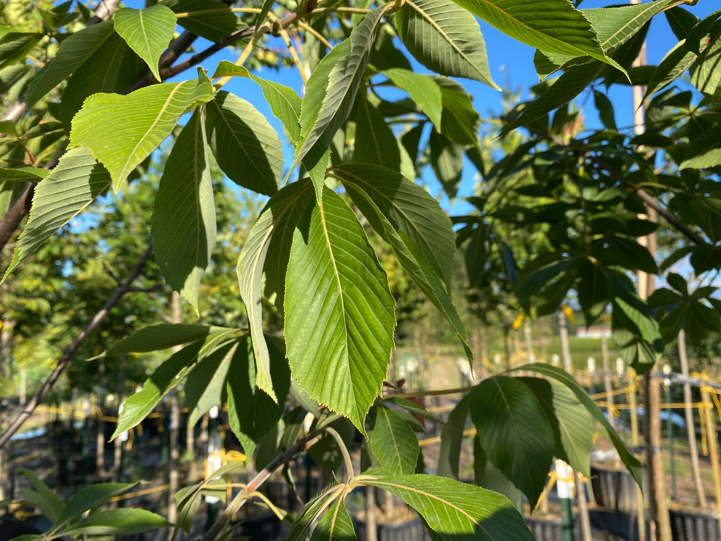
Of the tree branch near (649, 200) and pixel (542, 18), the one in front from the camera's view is pixel (542, 18).
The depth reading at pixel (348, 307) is 47.5cm.
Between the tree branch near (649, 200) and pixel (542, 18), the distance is 43.6cm.
